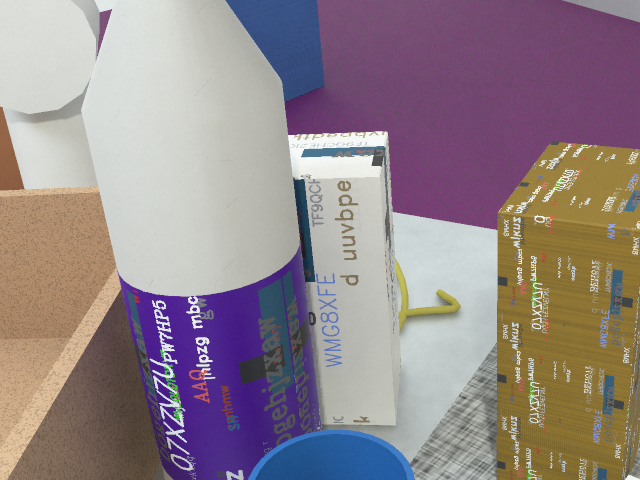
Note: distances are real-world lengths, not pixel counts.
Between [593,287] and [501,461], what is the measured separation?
0.12 m

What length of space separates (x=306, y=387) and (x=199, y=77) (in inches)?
6.63

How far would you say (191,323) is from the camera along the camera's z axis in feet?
1.24

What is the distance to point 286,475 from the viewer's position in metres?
0.37

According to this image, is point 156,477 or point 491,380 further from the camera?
point 491,380

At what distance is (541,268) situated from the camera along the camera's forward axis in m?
0.40

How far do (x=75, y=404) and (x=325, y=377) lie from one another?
16.4cm

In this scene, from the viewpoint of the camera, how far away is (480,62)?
370.1cm

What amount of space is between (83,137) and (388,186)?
337 millimetres

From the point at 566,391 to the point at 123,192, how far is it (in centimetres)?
23.4

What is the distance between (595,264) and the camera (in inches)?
15.13

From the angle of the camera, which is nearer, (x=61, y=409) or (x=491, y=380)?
(x=61, y=409)

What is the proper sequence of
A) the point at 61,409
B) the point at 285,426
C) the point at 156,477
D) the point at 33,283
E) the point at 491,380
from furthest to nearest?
the point at 33,283 > the point at 491,380 > the point at 156,477 > the point at 285,426 > the point at 61,409

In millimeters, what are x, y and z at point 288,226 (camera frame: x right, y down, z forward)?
(-14, -6, 388)

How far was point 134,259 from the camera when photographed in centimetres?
37.4

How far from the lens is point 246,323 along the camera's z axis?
0.38 meters

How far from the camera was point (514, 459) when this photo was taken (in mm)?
457

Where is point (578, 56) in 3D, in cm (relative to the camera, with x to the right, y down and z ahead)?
(110.2, -78.2, 364.8)

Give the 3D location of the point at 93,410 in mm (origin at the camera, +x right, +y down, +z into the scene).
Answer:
(-110, 83, 415)

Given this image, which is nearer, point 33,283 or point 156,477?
point 156,477

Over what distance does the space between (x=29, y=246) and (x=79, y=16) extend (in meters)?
0.19

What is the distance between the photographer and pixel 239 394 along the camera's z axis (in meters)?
0.40

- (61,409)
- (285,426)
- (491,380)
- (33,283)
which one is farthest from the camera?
(33,283)
